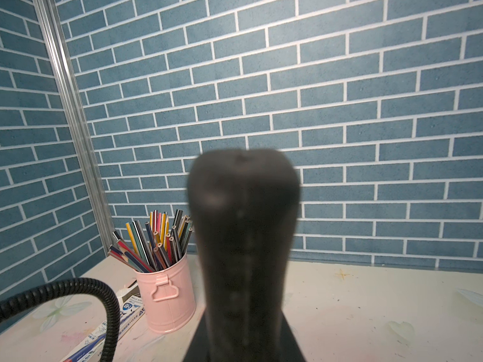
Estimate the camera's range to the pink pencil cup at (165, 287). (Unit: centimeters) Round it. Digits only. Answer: 36
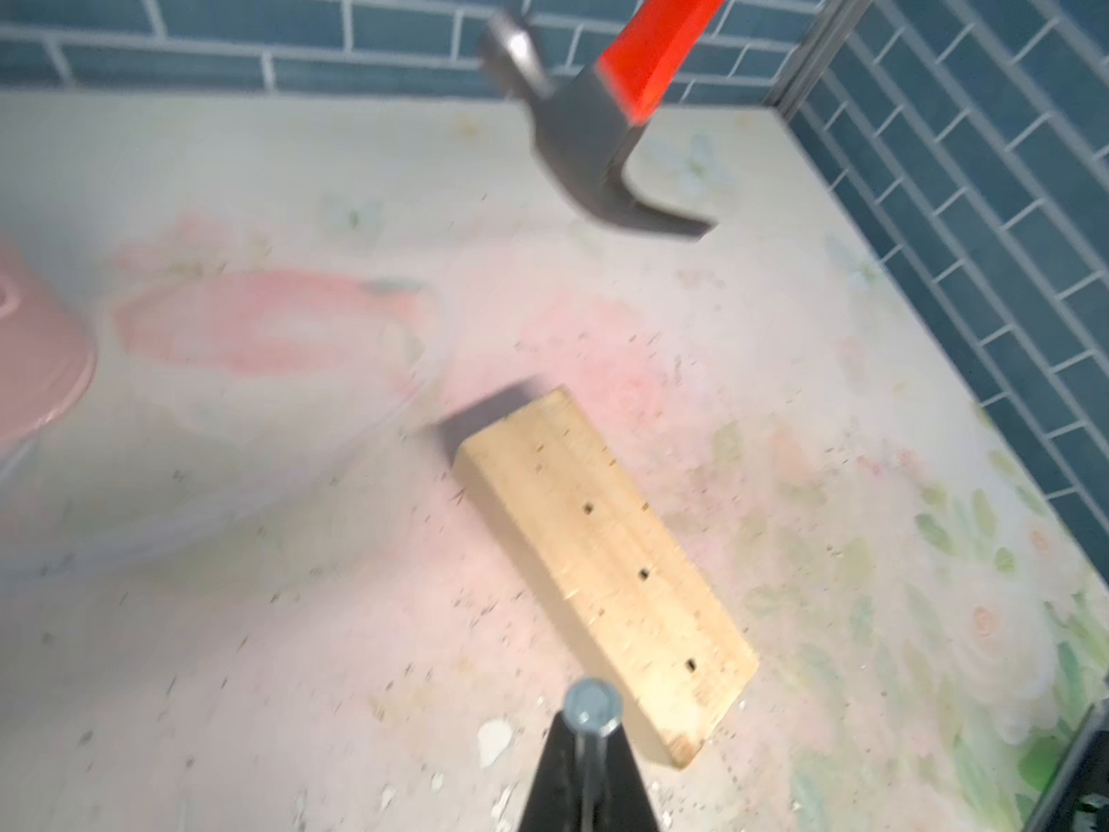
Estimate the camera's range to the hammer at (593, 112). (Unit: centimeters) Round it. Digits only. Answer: 17
